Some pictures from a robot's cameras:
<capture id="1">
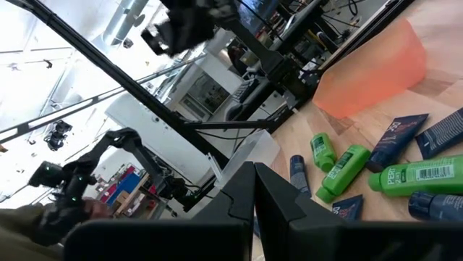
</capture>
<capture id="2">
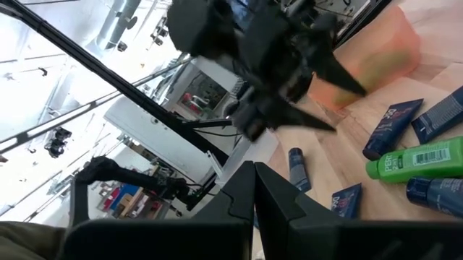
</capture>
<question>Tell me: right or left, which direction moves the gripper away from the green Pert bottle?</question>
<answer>Left.</answer>
